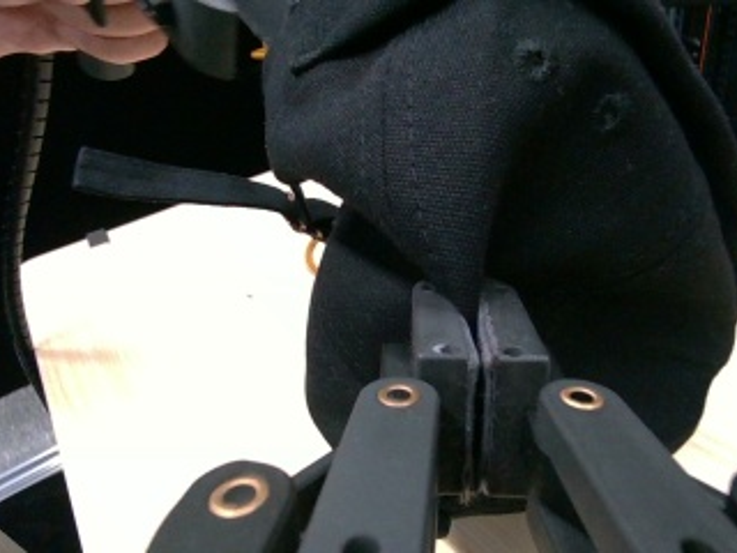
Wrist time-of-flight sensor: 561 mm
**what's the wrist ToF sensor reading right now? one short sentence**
The wrist time-of-flight sensor reads 561 mm.

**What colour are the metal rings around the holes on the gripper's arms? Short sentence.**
The rings are a coppery gold colour.

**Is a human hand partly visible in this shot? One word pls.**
Yes

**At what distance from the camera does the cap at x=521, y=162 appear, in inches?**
Approx. 3.6 in

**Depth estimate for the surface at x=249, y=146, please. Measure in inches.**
Approx. 52.7 in

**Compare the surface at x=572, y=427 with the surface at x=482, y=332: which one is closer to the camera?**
The surface at x=572, y=427

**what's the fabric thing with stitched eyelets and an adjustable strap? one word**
Cap

